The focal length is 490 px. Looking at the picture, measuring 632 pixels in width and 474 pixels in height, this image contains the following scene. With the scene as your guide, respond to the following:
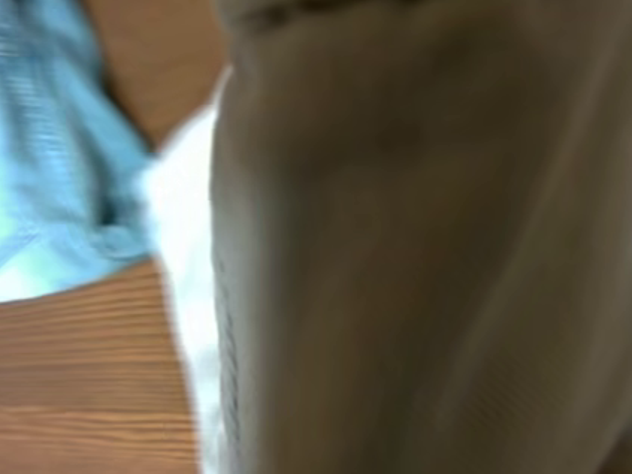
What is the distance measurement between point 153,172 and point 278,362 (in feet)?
0.935

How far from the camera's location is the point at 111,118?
337 millimetres

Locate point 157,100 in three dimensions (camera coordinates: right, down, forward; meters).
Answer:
(-0.110, -0.095, 0.347)

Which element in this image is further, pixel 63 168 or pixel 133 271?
pixel 133 271

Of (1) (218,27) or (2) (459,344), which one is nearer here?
(2) (459,344)

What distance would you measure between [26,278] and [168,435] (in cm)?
15.9

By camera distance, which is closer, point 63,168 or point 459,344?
point 459,344

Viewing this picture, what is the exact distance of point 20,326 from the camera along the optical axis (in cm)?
42.0

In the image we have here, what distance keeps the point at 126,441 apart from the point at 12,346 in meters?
0.132

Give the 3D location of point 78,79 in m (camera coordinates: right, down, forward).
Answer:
(-0.159, -0.106, 0.337)

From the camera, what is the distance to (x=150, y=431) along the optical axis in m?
0.378

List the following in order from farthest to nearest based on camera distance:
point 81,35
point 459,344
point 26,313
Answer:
point 26,313, point 81,35, point 459,344

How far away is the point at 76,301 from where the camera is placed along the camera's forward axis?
393 millimetres

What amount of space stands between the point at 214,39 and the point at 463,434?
1.024ft

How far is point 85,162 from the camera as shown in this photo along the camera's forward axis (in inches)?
13.10

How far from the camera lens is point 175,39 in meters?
0.336

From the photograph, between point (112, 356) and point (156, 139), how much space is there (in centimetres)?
16.9

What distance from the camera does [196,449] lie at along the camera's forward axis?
36.3 cm

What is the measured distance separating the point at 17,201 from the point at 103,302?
0.307ft

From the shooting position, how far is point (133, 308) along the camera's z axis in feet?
1.221

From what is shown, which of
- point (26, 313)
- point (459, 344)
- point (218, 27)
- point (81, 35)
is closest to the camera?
point (459, 344)

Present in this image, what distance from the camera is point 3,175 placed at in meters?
0.355

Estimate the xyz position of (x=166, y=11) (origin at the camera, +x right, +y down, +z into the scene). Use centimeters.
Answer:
(-10.1, -15.4, 33.7)
